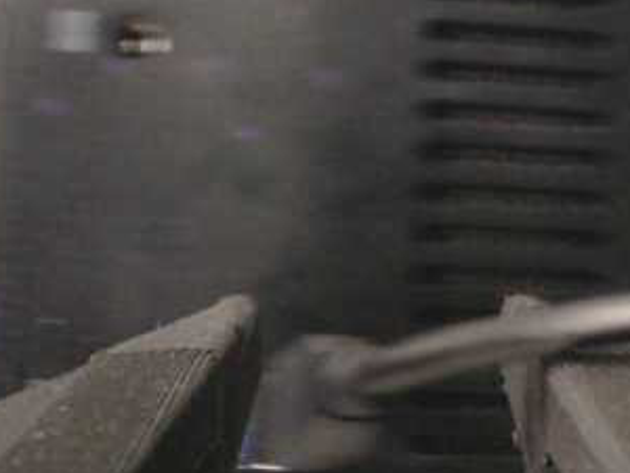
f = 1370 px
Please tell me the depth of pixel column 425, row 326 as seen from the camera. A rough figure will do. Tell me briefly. Close to 20 centimeters.
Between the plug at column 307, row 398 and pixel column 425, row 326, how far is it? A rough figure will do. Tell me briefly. ~2 centimeters
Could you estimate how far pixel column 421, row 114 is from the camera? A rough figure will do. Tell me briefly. Roughly 21 centimeters.
